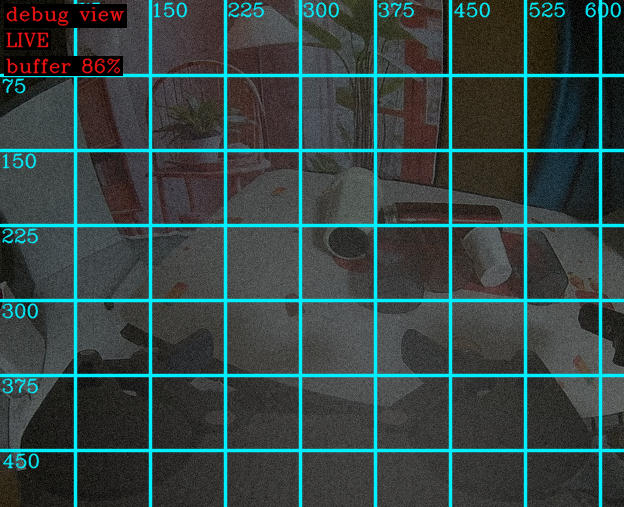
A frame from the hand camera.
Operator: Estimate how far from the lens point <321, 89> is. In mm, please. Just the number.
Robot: 683
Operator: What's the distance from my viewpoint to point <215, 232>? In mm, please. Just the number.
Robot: 484
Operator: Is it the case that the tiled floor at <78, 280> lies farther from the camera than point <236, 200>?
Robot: yep
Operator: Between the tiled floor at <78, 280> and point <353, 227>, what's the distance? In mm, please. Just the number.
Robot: 1506
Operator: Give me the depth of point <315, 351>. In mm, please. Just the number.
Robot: 295
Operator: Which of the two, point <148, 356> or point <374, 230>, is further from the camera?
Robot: point <374, 230>
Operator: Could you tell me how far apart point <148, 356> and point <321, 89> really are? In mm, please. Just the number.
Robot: 783
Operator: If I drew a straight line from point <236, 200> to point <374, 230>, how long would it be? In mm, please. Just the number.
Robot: 329
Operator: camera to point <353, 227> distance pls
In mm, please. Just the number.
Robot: 365
